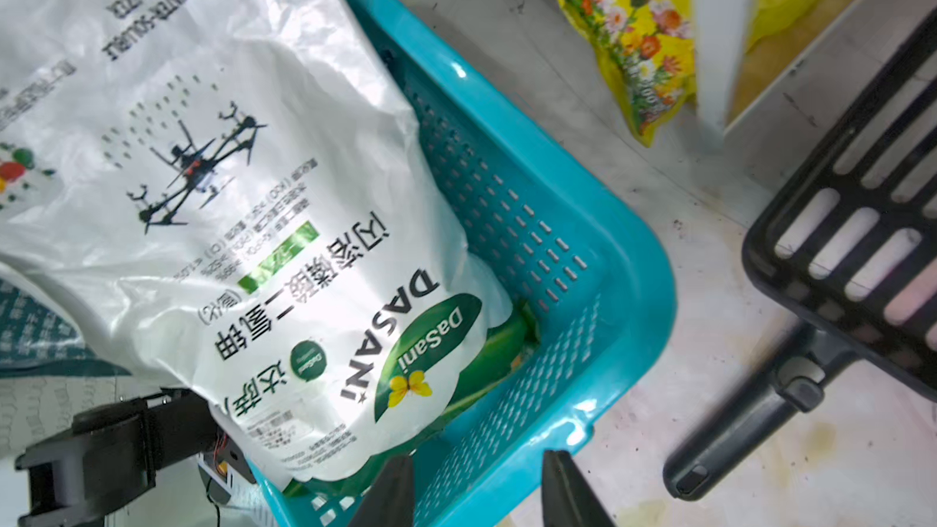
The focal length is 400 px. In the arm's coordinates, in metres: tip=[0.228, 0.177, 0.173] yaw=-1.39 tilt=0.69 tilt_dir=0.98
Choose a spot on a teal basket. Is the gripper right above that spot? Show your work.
Teal basket: at (574, 254)
Where the gripper would land: (556, 396)
Offset right in the picture ≈ -0.024 m, after correcting for the viewing angle (in raw pixels, the point is right of the landing spot)
Offset up in the picture ≈ 0.047 m
Picture right, in the arm's axes = (cos(yaw), sin(yaw)) = (cos(-1.39), sin(-1.39)) = (0.180, -0.984)
Picture up, in the arm's axes = (-sin(yaw), cos(yaw)) = (0.984, 0.180)
Move = offset right × picture right + offset up × picture up = -0.024 × (0.180, -0.984) + 0.047 × (0.984, 0.180) = (0.042, 0.032) m
Target = tip + move = (0.228, 0.177) + (0.042, 0.032) = (0.270, 0.209) m
Length of the move = √(0.042² + 0.032²) = 0.053 m
Lined up (within 0.02 m)? 0.053 ≥ 0.02, so no
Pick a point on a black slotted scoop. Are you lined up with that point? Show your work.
Black slotted scoop: at (893, 245)
Where the gripper would land: (556, 396)
Offset right in the picture ≈ 0.119 m
Offset up in the picture ≈ 0.054 m
Picture right, in the arm's axes = (cos(yaw), sin(yaw)) = (cos(-1.39), sin(-1.39)) = (0.180, -0.984)
Picture up, in the arm's axes = (-sin(yaw), cos(yaw)) = (0.984, 0.180)
Move = offset right × picture right + offset up × picture up = 0.119 × (0.180, -0.984) + 0.054 × (0.984, 0.180) = (0.075, -0.107) m
Target = tip + move = (0.228, 0.177) + (0.075, -0.107) = (0.303, 0.070) m
Length of the move = √(0.075² + (-0.107)²) = 0.131 m
Lined up (within 0.02 m)? 0.131 ≥ 0.02, so no
